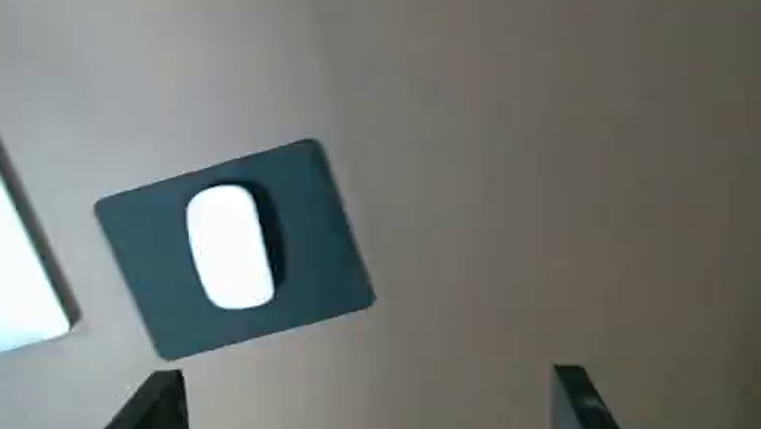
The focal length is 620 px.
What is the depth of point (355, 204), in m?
0.54
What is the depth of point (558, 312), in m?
0.56
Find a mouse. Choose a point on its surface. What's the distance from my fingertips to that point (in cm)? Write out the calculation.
Where the fingertips would meet: at (374, 372), depth ≈ 15.6 cm
Mouse: at (223, 216), depth ≈ 51.8 cm
Forward = object depth − fingertip depth = 51.8 − 15.6 = 36.2 cm
Right of the fingertips ≈ -14.6 cm
Down from the fingertips ≈ -0.3 cm
Distance = √(forward² + right² + down²) = √(36.2² + (-14.6)² + (-0.3)²) = 39.0 cm
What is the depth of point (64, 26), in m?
0.49
